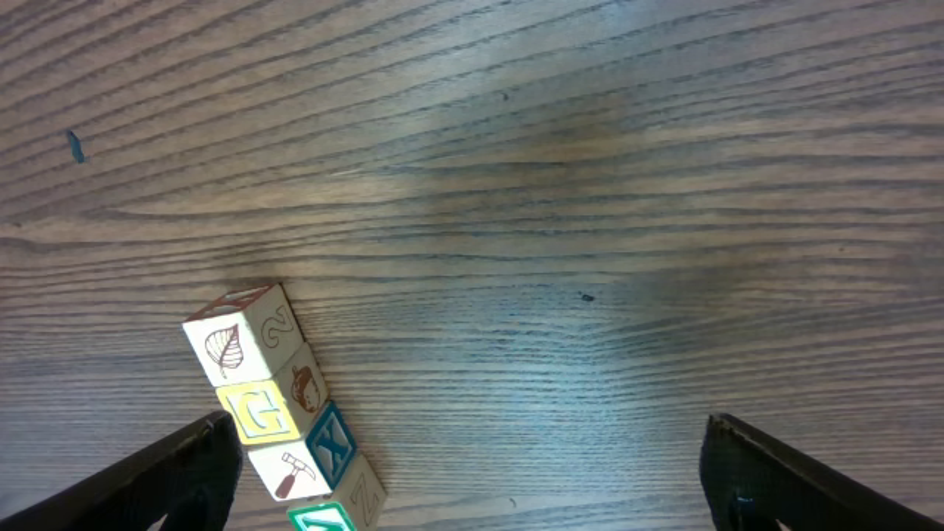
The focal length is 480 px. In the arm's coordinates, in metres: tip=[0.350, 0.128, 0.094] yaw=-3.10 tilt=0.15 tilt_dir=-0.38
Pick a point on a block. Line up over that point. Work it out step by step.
Block: pixel (244, 334)
Spot straight below the gripper: (504, 260)
Error right in the picture ~ -0.097 m
Error up in the picture ~ -0.025 m
Picture right, in the arm's axes = (cos(yaw), sin(yaw)) = (cos(-3.10), sin(-3.10)) = (-0.999, -0.042)
Picture up, in the arm's axes = (-sin(yaw), cos(yaw)) = (0.042, -0.999)
Move = error right * picture right + error up * picture up = -0.097 * (-0.999, -0.042) + (-0.025) * (0.042, -0.999) = (0.096, 0.029) m
Goal = tip + move = (0.350, 0.128) + (0.096, 0.029) = (0.446, 0.157) m
Length of the move = sqrt(0.096**2 + 0.029**2) = 0.100 m
Already lined up (within 0.02 m)? 0.100 >= 0.02, so no
